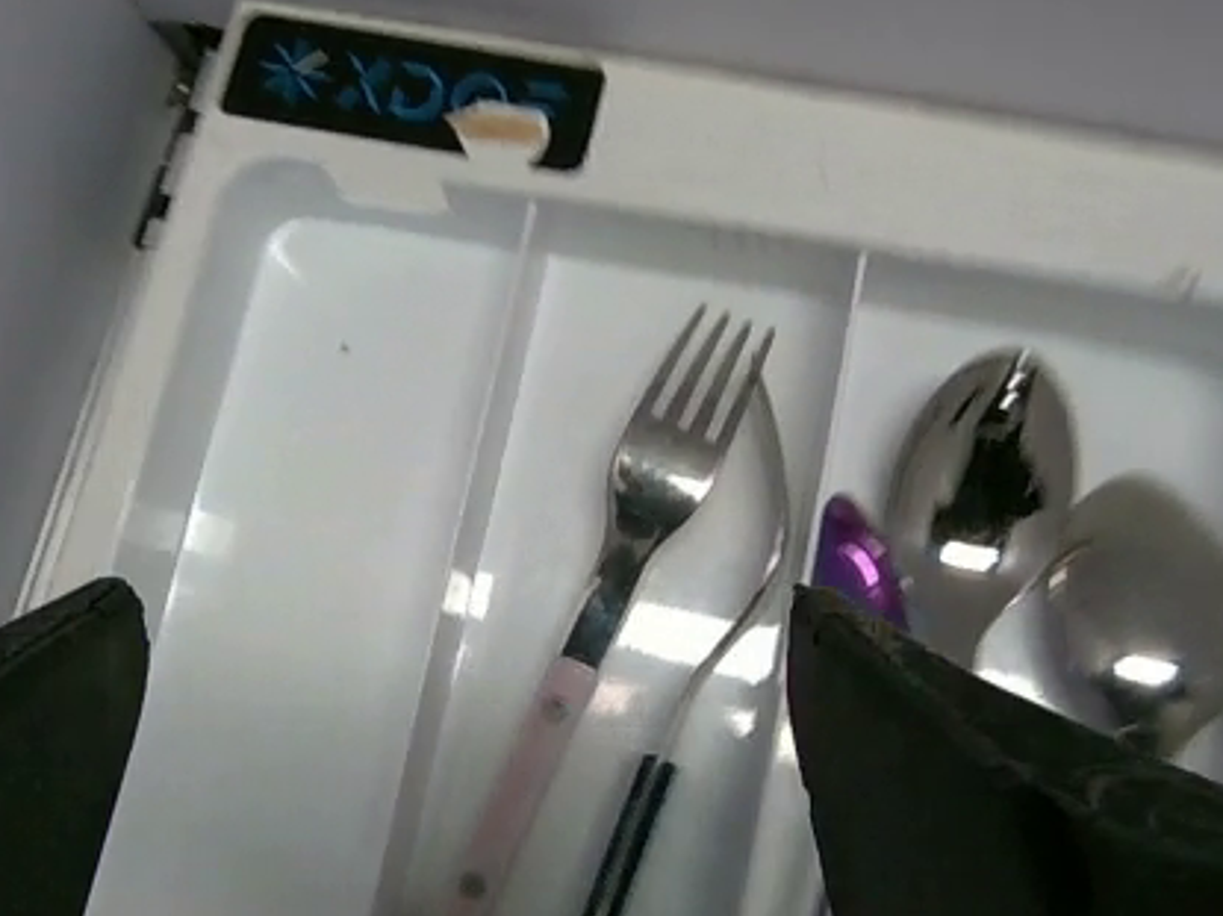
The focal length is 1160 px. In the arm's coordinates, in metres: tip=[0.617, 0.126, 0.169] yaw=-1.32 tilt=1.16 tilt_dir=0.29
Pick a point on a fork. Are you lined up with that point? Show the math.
Fork: at (679, 437)
Spot straight below the gripper: (535, 699)
Error right in the picture ≈ 0.036 m
Error up in the picture ≈ 0.062 m
Picture right, in the arm's axes = (cos(yaw), sin(yaw)) = (cos(-1.32), sin(-1.32)) = (0.248, -0.969)
Picture up, in the arm's axes = (-sin(yaw), cos(yaw)) = (0.969, 0.248)
Move = error right × picture right + error up × picture up = 0.036 × (0.248, -0.969) + 0.062 × (0.969, 0.248) = (0.069, -0.020) m
Target = tip + move = (0.617, 0.126) + (0.069, -0.020) = (0.686, 0.106) m
Distance to move = √(0.069² + (-0.020)²) = 0.072 m
Lined up (within 0.02 m)? 0.072 ≥ 0.02, so no
